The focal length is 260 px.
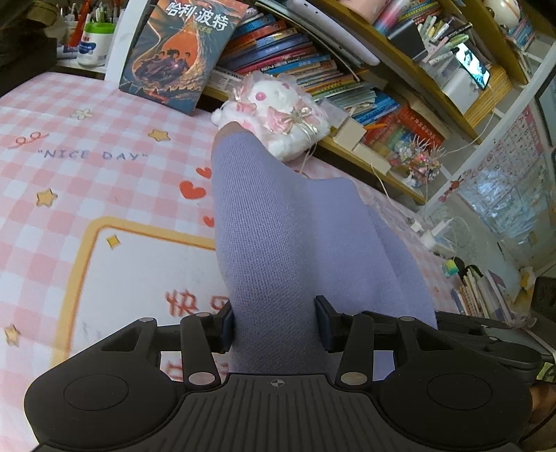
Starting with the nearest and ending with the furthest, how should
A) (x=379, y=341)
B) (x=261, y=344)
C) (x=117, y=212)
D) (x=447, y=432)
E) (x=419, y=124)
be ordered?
(x=447, y=432) < (x=379, y=341) < (x=261, y=344) < (x=117, y=212) < (x=419, y=124)

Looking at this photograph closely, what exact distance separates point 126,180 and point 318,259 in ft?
0.775

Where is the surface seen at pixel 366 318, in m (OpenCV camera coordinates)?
(0.035, 0.032, 0.097)

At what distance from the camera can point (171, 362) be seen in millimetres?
169

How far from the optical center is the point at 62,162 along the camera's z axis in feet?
0.707

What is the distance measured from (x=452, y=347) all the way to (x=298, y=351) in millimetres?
74

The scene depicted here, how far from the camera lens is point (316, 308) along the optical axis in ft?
0.425

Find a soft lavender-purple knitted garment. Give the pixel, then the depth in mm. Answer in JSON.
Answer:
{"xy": [278, 223], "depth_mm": 141}

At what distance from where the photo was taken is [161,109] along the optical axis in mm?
389

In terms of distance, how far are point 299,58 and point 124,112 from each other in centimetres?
37.8

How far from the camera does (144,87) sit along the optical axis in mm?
372

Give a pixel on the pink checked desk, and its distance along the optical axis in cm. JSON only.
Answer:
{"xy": [87, 174], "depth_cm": 22.9}

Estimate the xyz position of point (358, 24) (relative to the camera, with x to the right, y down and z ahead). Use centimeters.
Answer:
(15.8, -42.8, 36.4)

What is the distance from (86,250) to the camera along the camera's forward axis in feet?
0.603

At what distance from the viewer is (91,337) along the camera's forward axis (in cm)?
14.6

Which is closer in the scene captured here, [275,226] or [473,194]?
[275,226]

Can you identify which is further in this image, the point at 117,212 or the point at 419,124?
the point at 419,124

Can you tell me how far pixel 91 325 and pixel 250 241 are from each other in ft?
0.469

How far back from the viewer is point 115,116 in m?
0.314
